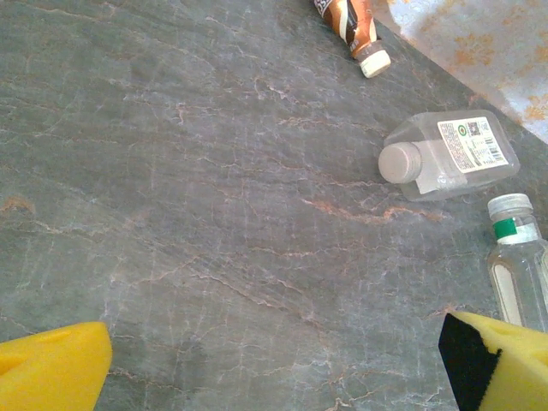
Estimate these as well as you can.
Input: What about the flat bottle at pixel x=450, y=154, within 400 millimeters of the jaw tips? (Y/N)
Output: Y
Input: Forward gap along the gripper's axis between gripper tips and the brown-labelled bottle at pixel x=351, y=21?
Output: 363 millimeters
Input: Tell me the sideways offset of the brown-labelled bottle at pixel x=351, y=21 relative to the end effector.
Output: 85 millimeters to the right
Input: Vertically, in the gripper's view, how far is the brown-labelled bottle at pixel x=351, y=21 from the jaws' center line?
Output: 95 millimeters up
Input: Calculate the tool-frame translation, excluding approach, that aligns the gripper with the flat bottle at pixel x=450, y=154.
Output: 176 millimeters to the right, 27 millimeters down
